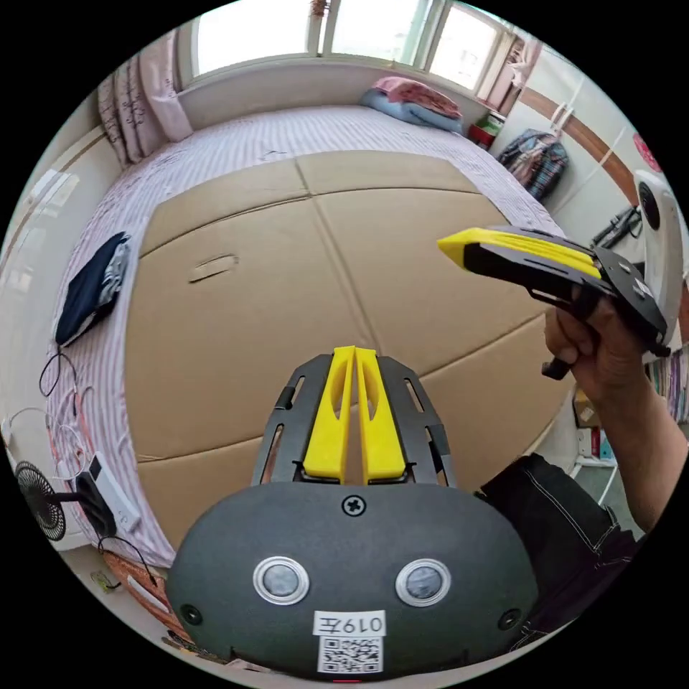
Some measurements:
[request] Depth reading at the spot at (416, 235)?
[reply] approx. 440 mm
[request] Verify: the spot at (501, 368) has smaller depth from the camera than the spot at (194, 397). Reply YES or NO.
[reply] NO
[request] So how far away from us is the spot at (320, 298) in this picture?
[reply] approx. 363 mm
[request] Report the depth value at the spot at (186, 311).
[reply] approx. 328 mm
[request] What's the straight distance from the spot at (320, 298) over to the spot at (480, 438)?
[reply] approx. 403 mm
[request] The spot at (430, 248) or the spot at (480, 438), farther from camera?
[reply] the spot at (430, 248)
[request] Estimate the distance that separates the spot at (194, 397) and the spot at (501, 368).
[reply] approx. 604 mm
